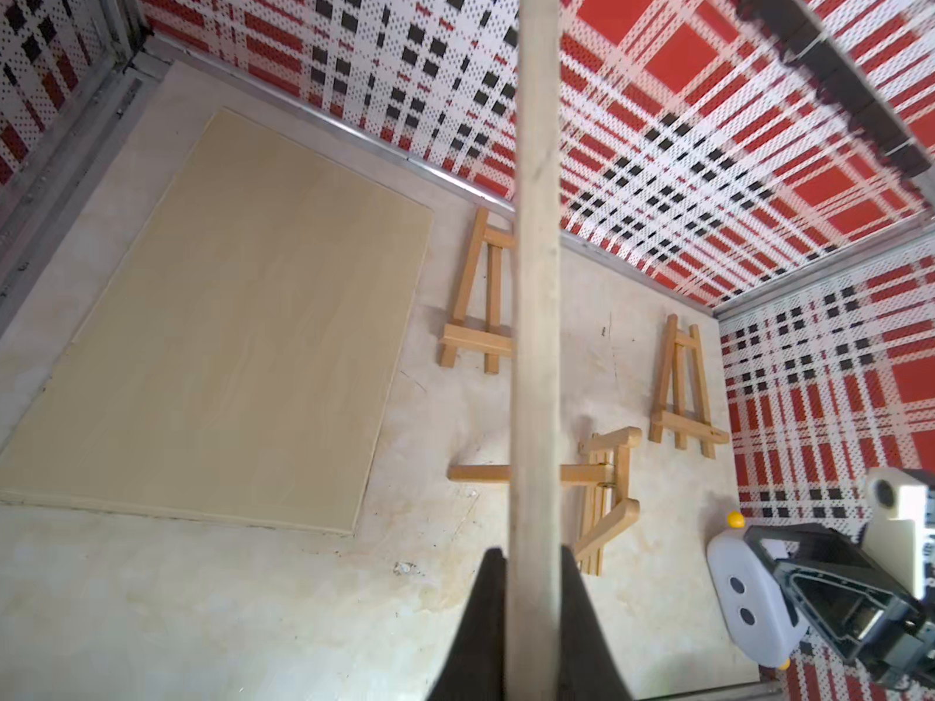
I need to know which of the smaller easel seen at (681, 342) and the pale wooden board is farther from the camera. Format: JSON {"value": "smaller easel"}
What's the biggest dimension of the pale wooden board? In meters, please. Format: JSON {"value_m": 0.457}
